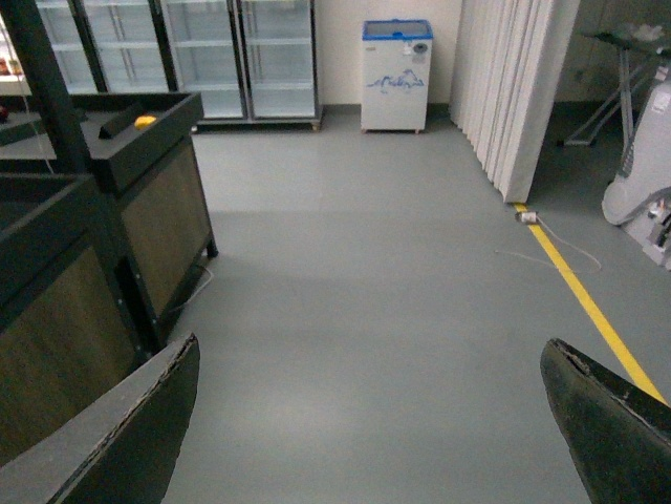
(1) How far is the spot at x=559, y=383 from me, looking through this camera? Tell me briefly.
Solution: Measured from the camera, the spot at x=559, y=383 is 92 millimeters away.
(2) From the camera, how far is the spot at x=90, y=470? Tell me briefly.
Solution: The spot at x=90, y=470 has a depth from the camera of 62 millimeters.
(3) Report the point-to-point distance between the spot at x=639, y=481 and the spot at x=609, y=424. Tell me briefly.
Solution: The Euclidean distance from the spot at x=639, y=481 to the spot at x=609, y=424 measures 9 millimeters.
(4) Report the depth value at the spot at x=639, y=481. Tell me briefly.
Solution: The spot at x=639, y=481 sits 72 millimeters from the camera.
(5) how far away is the spot at x=90, y=470 from the spot at x=609, y=436
Tell me briefly.
Solution: Taking depth into account, the spot at x=609, y=436 and the spot at x=90, y=470 are 90 millimeters apart.
